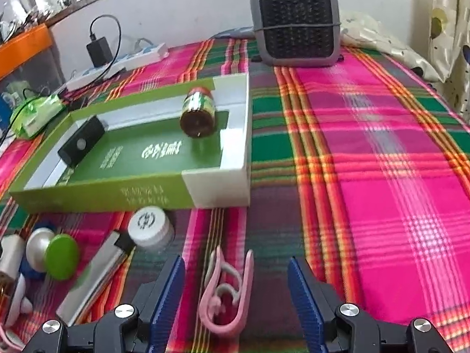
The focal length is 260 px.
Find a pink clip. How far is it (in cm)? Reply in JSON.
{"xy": [211, 307], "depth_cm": 11.4}
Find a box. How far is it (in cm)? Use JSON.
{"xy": [143, 161], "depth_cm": 22.3}
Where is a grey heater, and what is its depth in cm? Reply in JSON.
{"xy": [295, 11], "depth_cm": 25.6}
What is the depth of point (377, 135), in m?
0.199
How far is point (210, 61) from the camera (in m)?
0.396
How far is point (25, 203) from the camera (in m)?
0.193
